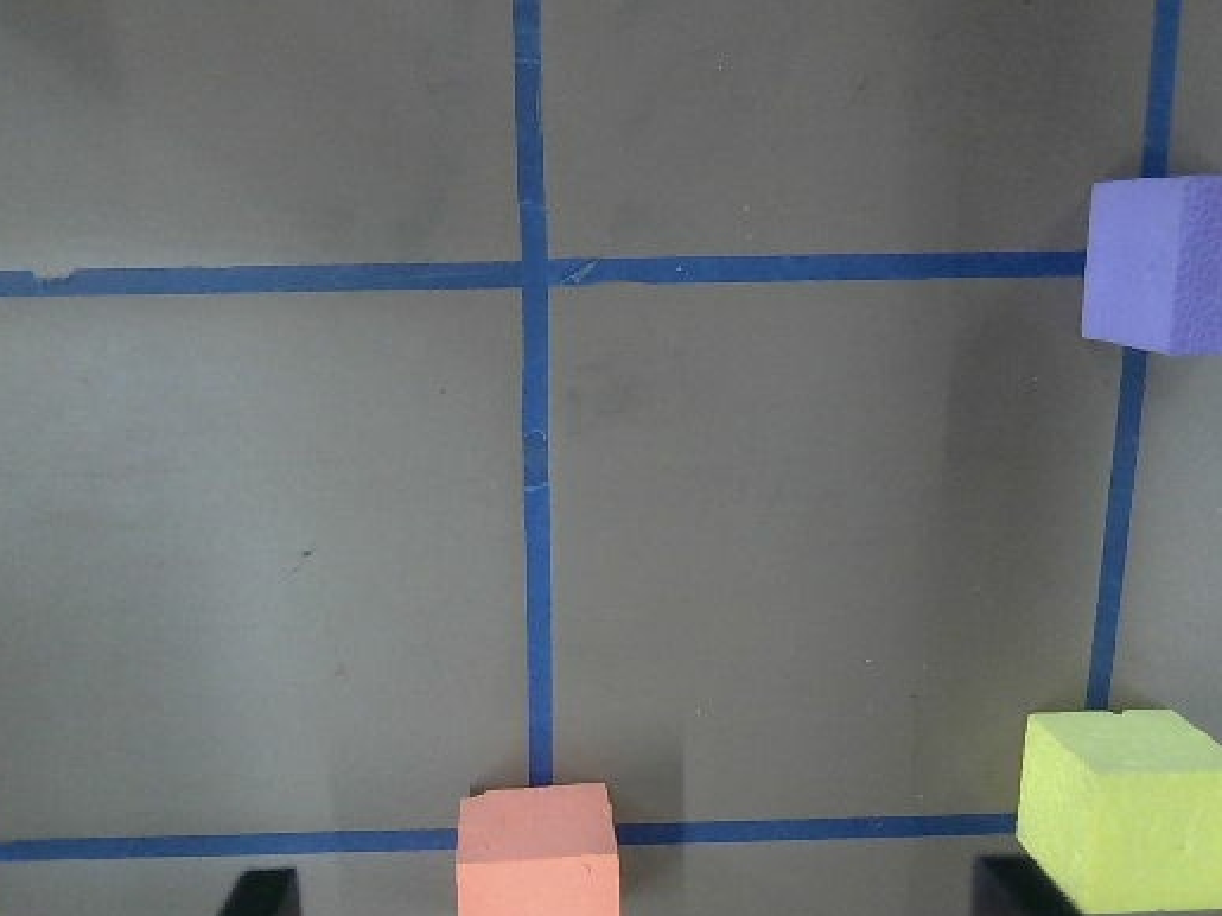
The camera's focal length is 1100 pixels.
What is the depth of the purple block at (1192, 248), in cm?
35.8
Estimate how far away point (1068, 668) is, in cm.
46.4
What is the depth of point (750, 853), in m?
0.479
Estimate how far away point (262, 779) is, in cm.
46.6
